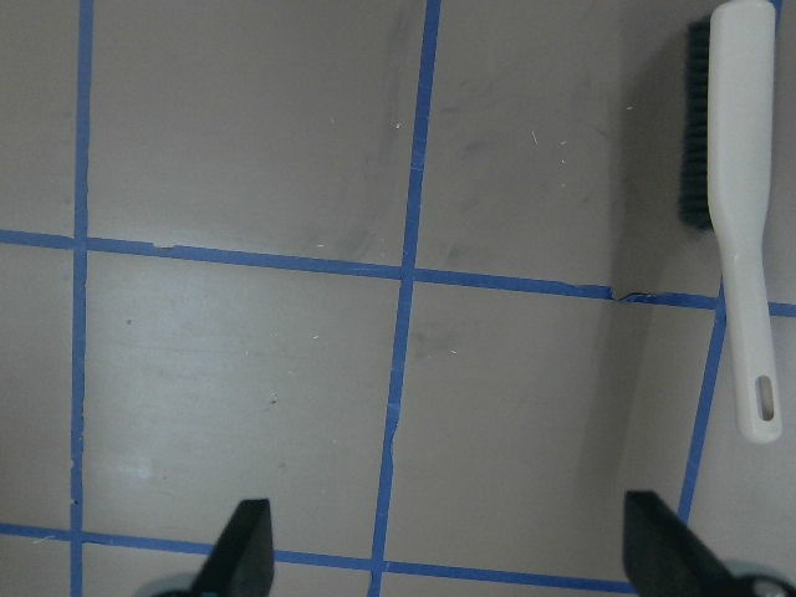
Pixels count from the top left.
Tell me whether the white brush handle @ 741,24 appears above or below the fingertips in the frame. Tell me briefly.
In the frame, the white brush handle @ 741,24 is above the fingertips.
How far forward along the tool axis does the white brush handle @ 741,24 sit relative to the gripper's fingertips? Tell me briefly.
21.2 cm from the fingertips.
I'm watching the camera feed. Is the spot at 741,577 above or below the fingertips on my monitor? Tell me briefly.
In the image, the spot at 741,577 is below the fingertips.
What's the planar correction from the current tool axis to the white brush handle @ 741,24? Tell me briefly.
It needs 19.8 cm right and 20.9 cm up.
